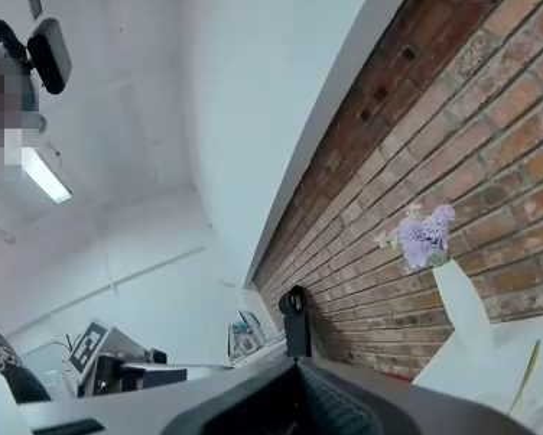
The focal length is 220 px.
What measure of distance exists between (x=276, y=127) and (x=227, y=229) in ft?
4.757

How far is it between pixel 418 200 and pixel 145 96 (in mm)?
2368

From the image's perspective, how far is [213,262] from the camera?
2756mm

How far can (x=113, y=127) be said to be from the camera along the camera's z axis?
1.953 m

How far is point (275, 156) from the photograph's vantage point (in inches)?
31.60

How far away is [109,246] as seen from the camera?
2657 millimetres

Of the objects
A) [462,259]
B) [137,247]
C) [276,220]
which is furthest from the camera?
[137,247]

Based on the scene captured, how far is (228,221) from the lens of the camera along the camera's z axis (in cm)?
189.2

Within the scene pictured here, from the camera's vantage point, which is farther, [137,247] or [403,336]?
[137,247]

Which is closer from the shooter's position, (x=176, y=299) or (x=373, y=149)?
(x=373, y=149)

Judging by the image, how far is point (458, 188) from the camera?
38.3 cm

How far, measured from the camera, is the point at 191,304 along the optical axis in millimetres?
2429

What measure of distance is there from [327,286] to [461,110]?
2.992ft

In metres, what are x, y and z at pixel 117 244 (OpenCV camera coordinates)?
(-2.108, 0.310, 2.688)

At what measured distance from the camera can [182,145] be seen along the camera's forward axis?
8.494 ft

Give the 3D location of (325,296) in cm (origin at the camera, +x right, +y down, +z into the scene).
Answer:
(28.7, 42.2, 108.2)

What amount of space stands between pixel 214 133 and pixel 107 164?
1702mm

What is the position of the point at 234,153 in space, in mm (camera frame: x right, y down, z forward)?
(-202, -348, 1192)

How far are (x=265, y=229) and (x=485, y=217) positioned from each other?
98.6cm

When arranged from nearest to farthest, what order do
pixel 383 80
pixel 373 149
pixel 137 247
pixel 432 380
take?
pixel 432 380 < pixel 383 80 < pixel 373 149 < pixel 137 247

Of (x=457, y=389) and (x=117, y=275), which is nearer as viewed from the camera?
(x=457, y=389)

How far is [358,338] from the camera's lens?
0.889m

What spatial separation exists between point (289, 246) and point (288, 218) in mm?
193
